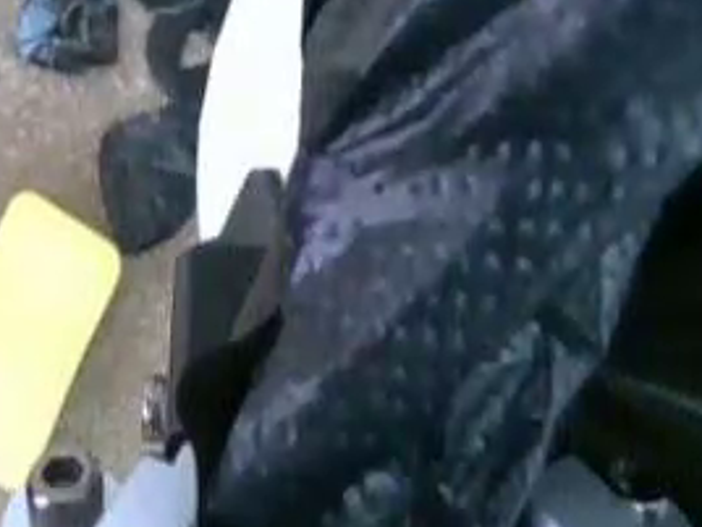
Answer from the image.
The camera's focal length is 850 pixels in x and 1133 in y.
Operator: Of the spot at x=195, y=32 and the spot at x=11, y=245, which is a longer way from the camera?
a: the spot at x=11, y=245 b: the spot at x=195, y=32
Robot: b
Operator: Give the depth of the spot at x=108, y=195 relative to the camera.
a: 24.8 centimeters b: 48.0 centimeters c: 92.8 centimeters
Robot: b
Operator: Distance, the spot at x=171, y=72 to the spot at x=182, y=111?
a: 0.5 centimeters b: 1.1 centimeters c: 2.2 centimeters d: 0.3 centimeters
Robot: c
